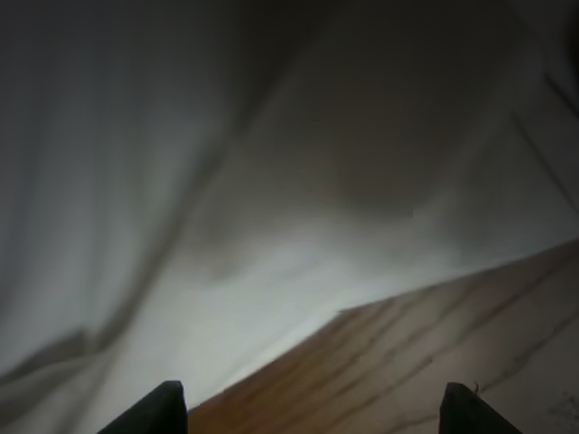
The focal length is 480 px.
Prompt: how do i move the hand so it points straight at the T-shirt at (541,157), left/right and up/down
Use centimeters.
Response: right 5.6, up 4.2

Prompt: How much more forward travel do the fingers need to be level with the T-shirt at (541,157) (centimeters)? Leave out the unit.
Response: 4.5

